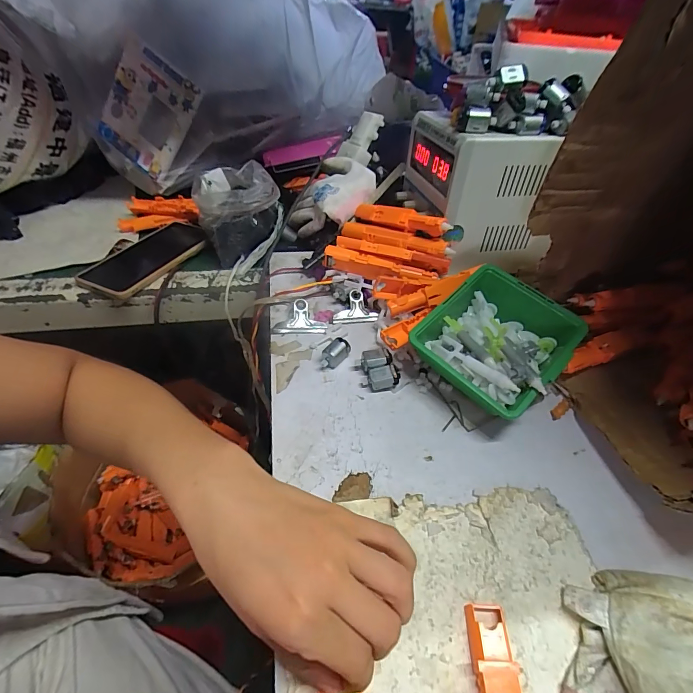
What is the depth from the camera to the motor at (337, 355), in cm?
35.2
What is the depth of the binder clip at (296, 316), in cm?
38.2
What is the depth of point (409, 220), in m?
0.390
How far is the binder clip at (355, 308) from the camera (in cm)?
39.3
